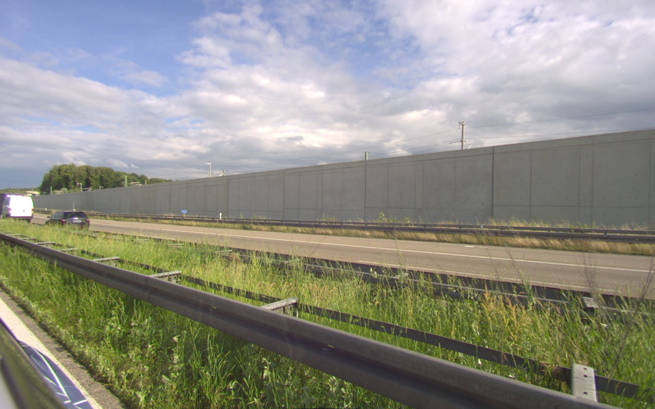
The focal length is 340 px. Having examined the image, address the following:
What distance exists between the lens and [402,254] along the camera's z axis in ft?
41.6

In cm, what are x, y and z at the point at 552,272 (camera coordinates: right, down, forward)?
(585, 172, 865)

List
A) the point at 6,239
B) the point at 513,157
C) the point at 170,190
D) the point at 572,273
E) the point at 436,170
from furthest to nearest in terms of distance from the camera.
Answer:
the point at 170,190
the point at 436,170
the point at 513,157
the point at 6,239
the point at 572,273

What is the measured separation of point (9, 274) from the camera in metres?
7.07

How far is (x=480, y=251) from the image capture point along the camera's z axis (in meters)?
13.6

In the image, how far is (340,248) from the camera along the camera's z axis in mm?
14621

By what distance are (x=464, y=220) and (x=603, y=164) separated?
806cm

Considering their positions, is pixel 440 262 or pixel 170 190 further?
pixel 170 190

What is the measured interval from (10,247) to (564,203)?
2486 centimetres

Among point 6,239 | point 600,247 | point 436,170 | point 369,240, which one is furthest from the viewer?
point 436,170

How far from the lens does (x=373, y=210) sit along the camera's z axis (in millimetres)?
28335

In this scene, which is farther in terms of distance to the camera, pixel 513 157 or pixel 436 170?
pixel 436 170

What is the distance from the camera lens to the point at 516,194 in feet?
70.5

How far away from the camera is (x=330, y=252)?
13.0 m

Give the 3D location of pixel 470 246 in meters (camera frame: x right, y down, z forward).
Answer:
(7.01, 1.97, 16.05)

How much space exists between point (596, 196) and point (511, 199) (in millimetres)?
4242

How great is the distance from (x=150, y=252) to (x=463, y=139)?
1730 inches

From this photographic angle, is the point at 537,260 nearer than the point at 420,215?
Yes

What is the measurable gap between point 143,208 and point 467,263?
58350 mm

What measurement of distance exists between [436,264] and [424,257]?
183 centimetres

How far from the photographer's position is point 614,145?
18.5 metres

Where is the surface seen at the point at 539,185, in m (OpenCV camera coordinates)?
(13.20, -1.03, 20.73)

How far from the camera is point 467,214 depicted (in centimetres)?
2344
